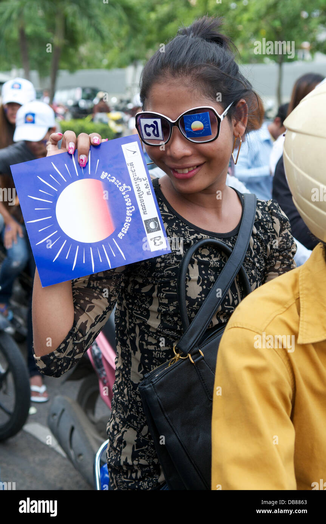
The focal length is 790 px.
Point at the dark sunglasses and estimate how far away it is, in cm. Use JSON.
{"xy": [185, 122], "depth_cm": 130.4}
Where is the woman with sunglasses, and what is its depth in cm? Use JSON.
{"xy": [187, 218], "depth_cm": 138.2}
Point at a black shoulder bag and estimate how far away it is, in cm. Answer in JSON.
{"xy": [193, 373], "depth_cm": 130.4}
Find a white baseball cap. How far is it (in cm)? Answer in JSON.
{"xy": [33, 121], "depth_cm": 280.1}
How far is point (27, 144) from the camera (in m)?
2.82
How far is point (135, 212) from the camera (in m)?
1.32
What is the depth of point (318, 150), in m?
1.07
